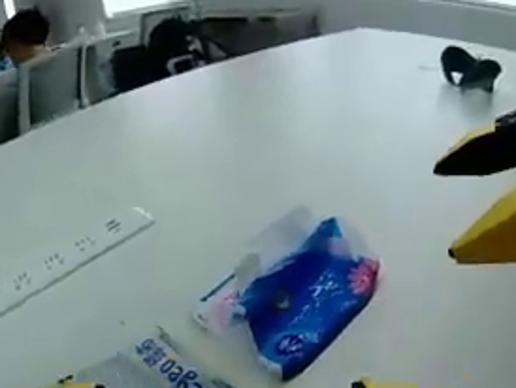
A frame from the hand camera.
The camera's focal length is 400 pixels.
Would it be wrong to deny that the blue tissue pack @ (300, 302) is to the right of the long white power strip @ (40, 272), from the camera's perspective?
A) no
B) yes
B)
Does moving the long white power strip @ (40, 272) rightward, as the camera sees it, eat into the gap between it and the blue tissue pack @ (300, 302)?
A) yes
B) no
A)
